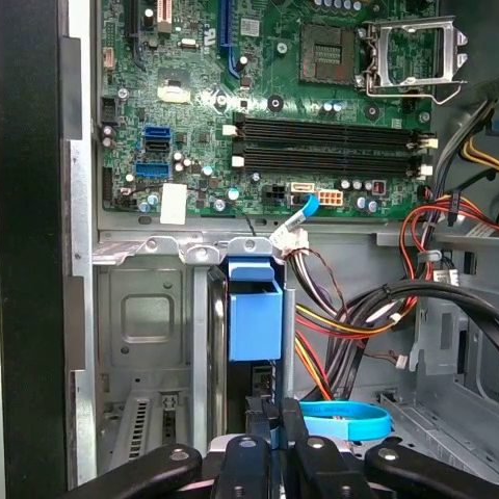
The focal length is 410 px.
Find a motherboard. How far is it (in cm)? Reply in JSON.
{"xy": [231, 99], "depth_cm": 29.2}
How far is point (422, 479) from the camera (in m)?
0.10
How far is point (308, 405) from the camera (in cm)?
21.9
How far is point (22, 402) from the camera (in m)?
0.13
